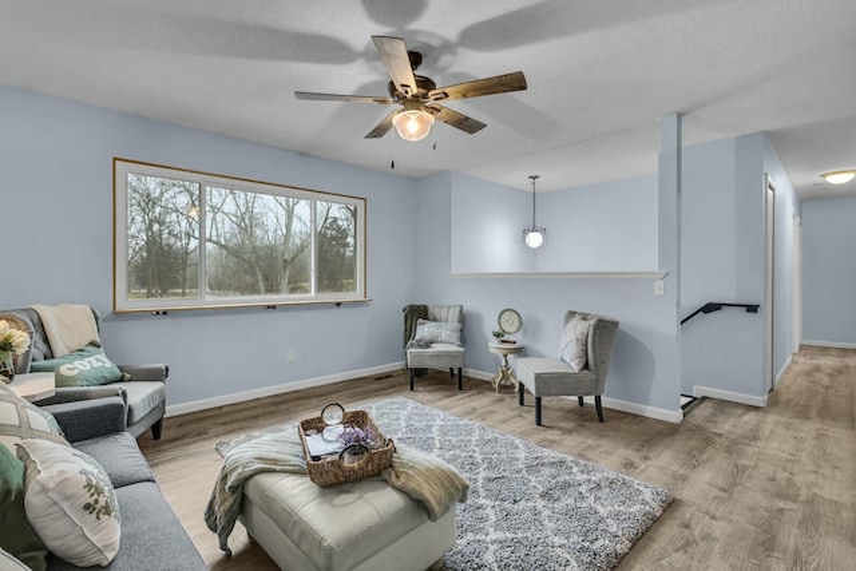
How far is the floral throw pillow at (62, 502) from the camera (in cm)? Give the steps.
Edges: (68, 444), (68, 562)
Physical size ≈ 31.7 cm
Size in the image = 562 - 444 = 118 px
Focal length ≈ 410 px
Depth = focal length * physical size / size in the image = 410 * 31.7 / 118 = 110.1 cm
